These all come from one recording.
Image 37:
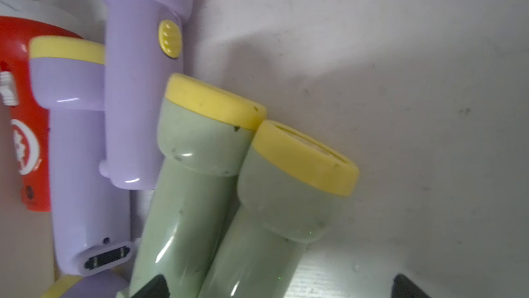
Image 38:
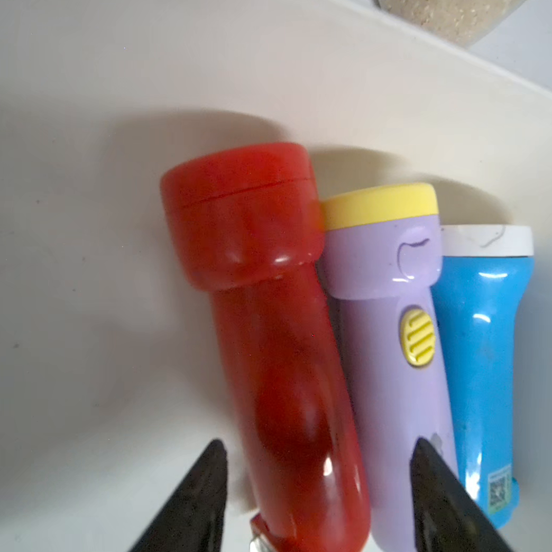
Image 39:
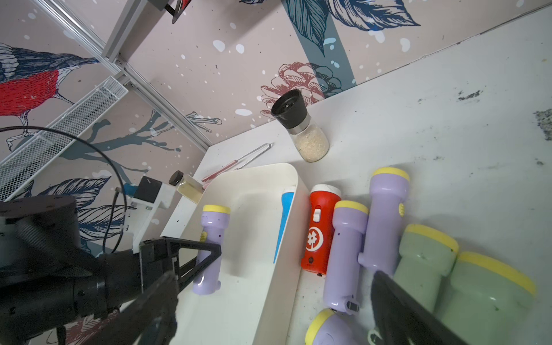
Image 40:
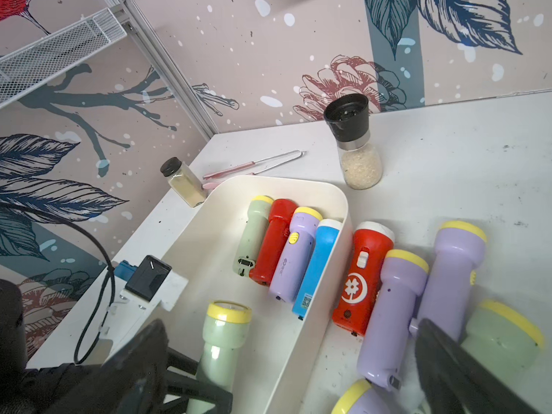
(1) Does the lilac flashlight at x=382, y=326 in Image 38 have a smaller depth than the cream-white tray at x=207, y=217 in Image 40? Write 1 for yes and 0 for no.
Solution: 1
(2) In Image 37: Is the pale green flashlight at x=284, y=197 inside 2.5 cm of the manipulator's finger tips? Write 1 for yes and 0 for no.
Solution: 0
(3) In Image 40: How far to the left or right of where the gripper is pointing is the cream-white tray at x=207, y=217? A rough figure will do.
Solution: 14 cm to the left
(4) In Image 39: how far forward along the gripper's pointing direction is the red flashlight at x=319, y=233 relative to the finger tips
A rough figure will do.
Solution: 14 cm
